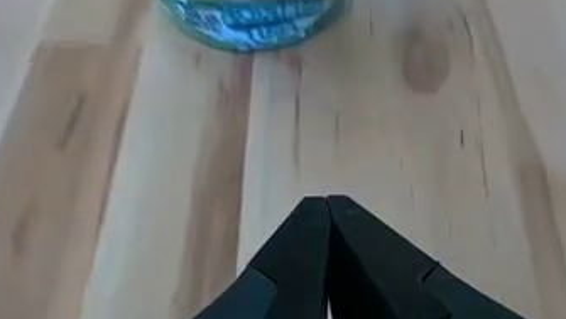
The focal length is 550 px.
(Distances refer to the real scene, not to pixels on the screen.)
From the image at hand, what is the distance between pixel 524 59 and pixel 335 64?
7.1 cm

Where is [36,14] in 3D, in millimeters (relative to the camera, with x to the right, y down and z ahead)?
(-103, -61, 224)

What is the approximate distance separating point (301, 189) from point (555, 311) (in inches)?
3.18

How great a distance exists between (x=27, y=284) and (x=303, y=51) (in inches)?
4.86

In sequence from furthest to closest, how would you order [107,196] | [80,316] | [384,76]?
[384,76]
[107,196]
[80,316]

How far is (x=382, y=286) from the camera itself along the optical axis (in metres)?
0.070

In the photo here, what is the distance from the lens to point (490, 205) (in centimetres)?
17.3

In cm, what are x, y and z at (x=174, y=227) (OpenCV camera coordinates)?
(-3.4, 2.1, 17.2)

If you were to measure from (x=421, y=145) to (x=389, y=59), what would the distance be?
0.039 metres

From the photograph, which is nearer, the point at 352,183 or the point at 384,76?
the point at 352,183

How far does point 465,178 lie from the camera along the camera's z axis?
7.01 inches

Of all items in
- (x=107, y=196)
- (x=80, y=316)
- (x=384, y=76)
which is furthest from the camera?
(x=384, y=76)

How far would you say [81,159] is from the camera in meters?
0.187

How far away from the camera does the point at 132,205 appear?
0.580 ft

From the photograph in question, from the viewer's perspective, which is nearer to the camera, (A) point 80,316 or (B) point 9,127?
(A) point 80,316

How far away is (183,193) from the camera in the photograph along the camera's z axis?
0.587ft

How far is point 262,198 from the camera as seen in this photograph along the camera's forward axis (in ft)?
0.580

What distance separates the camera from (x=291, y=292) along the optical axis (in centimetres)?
6.7

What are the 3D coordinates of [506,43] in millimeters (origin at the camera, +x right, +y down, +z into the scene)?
(86, -45, 208)

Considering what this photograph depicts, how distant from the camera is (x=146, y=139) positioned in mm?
190

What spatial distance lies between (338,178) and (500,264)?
0.180 ft

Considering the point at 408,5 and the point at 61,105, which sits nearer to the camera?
the point at 61,105

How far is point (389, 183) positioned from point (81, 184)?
10.1cm
